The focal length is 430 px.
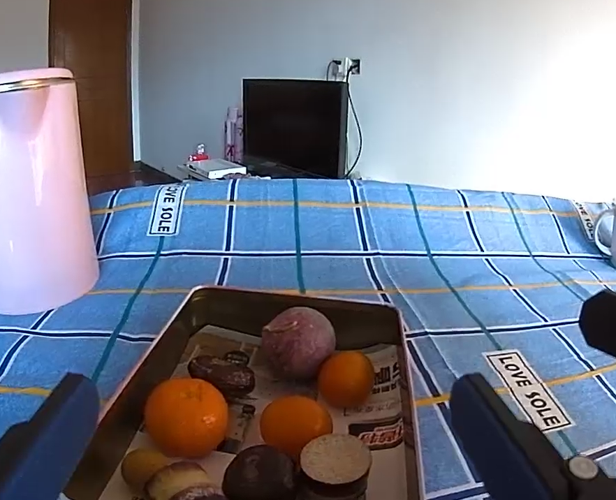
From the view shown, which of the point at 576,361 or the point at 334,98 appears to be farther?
the point at 334,98

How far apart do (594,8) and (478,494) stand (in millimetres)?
1404

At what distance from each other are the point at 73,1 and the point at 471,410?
4.584 m

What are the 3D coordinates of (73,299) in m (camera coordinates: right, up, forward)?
(-0.217, -0.046, 0.353)

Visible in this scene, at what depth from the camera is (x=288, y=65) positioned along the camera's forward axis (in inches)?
83.42

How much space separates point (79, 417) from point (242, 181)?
466 mm

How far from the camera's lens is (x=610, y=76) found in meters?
0.976

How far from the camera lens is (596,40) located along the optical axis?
976 millimetres

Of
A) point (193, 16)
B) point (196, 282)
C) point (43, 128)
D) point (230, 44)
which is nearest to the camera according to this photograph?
point (43, 128)

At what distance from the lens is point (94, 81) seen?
3646mm

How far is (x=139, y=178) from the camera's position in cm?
388.5

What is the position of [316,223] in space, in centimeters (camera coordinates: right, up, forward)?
(1.0, 3.1, 50.2)

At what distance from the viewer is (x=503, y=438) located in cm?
8.0

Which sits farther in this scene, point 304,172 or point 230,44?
point 230,44

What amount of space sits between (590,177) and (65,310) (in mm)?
1389

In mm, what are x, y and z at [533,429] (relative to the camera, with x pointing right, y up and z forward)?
(51, -39, 79)

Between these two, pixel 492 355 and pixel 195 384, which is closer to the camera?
pixel 195 384

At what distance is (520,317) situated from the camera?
1.220 ft

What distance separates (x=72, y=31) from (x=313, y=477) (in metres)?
4.479

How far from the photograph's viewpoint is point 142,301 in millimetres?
358

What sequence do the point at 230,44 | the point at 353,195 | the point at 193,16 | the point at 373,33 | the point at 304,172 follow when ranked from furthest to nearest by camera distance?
1. the point at 193,16
2. the point at 230,44
3. the point at 304,172
4. the point at 373,33
5. the point at 353,195

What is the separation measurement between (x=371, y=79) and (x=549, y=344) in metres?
1.614

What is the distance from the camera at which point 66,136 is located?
1.065 ft
